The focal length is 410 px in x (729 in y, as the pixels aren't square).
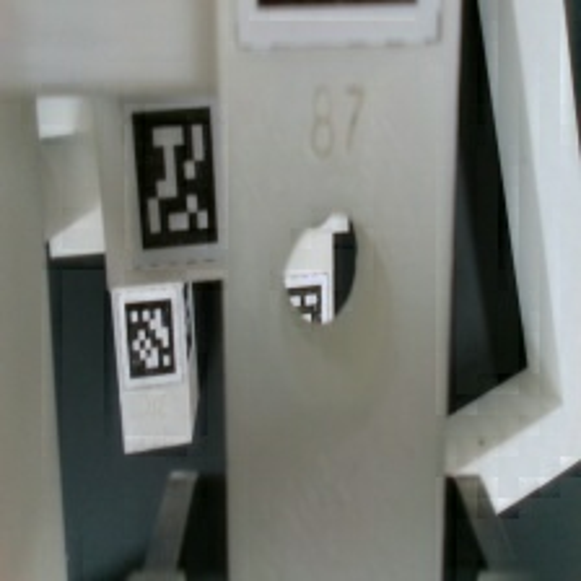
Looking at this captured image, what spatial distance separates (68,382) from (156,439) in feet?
0.20

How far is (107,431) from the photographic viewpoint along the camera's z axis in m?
0.22

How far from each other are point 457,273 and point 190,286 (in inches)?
5.47

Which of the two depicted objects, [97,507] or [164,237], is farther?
[97,507]

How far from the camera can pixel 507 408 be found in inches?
8.33

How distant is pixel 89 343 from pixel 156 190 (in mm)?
131

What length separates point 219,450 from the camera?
0.23 metres

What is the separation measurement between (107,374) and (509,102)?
0.701 feet

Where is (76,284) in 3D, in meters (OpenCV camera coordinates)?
(-0.111, -0.001, 0.210)

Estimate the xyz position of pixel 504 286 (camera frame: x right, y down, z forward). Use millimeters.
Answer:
(112, 0, 219)

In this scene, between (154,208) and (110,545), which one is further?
(110,545)

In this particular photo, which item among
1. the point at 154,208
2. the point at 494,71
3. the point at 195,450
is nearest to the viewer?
the point at 154,208

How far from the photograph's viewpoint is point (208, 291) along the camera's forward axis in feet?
0.70

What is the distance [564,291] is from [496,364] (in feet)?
0.14

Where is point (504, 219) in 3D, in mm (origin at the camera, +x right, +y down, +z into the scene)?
(109, -20, 214)

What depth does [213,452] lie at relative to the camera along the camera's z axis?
0.23 meters

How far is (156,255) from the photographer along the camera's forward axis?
110mm

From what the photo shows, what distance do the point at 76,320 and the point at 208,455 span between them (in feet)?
0.26

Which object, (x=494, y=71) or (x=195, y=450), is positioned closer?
(x=494, y=71)

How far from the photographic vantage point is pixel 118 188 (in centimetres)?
10.8

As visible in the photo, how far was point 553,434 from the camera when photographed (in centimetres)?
20.1

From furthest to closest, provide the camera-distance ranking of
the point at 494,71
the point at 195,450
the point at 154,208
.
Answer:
the point at 195,450
the point at 494,71
the point at 154,208

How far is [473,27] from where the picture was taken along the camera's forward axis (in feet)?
0.66
